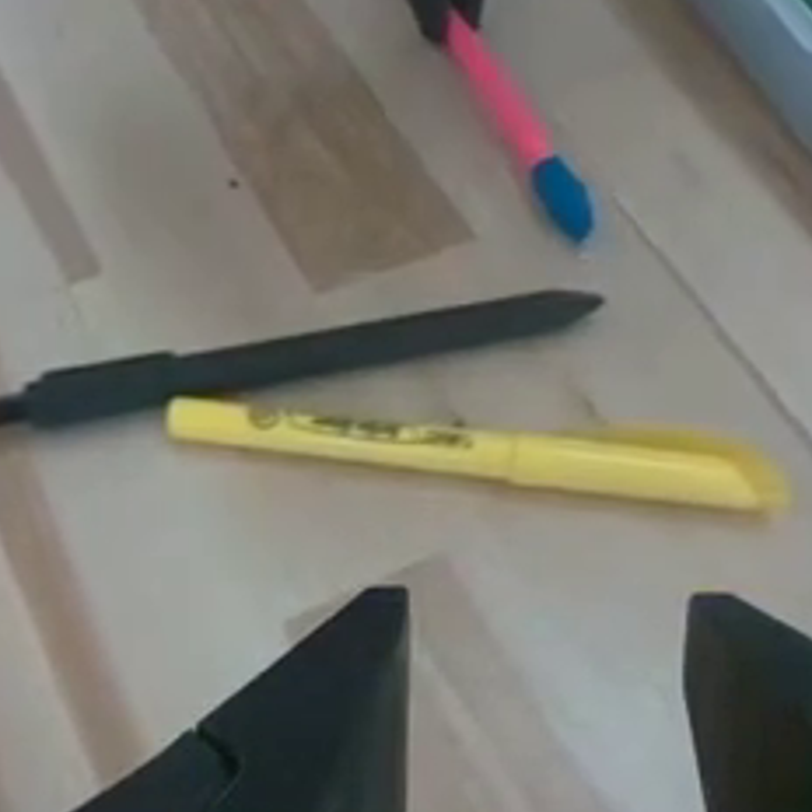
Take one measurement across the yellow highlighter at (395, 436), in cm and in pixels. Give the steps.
Actual span ≈ 13.6 cm
Endpoints: (168, 412), (781, 478)
Span in the image = √((781 - 168)² + (478 - 412)²) = 617 px
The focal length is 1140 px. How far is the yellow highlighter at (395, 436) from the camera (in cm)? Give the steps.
Depth = focal length × actual span / span in the image = 1140 × 13.6 / 617 = 25.1 cm
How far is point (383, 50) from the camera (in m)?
0.331
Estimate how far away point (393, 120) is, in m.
0.315
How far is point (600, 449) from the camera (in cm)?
25.3
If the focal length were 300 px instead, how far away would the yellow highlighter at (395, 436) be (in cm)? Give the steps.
Depth = focal length × actual span / span in the image = 300 × 13.6 / 617 = 6.6 cm
